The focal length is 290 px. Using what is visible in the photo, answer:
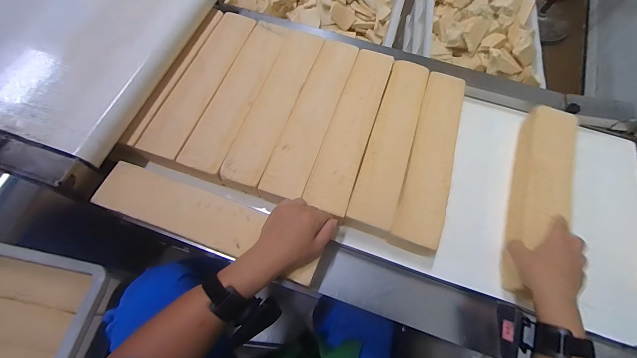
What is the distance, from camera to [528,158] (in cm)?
52.9

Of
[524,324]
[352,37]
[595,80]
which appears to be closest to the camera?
[524,324]

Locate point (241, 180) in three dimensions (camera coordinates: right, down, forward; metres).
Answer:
(-0.125, 0.003, 0.479)

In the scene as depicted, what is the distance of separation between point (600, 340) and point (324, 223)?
46.6 cm

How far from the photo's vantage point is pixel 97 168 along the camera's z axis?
45.4cm

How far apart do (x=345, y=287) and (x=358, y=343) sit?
17.5 cm

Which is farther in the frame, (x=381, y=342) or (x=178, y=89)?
(x=381, y=342)

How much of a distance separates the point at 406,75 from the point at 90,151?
1.872ft

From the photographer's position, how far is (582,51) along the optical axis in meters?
1.974

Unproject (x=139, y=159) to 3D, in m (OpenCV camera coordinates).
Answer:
(-0.308, -0.033, 0.507)

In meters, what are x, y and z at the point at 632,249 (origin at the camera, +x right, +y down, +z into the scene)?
(0.563, 0.126, 0.527)

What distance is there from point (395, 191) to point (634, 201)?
1.610ft

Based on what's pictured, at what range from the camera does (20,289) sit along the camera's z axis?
23.51 inches

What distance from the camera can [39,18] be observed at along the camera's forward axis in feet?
2.309

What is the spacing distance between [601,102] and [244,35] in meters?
0.781

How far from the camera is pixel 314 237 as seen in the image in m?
0.406

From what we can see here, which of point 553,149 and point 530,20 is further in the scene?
point 530,20

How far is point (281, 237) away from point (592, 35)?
2.673m

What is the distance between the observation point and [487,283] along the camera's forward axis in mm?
493

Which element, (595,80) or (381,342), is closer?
(381,342)

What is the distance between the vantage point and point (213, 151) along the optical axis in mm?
494

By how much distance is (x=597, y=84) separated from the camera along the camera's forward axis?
70.74 inches

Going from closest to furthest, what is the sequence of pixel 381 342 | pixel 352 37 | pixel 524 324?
pixel 524 324 < pixel 381 342 < pixel 352 37
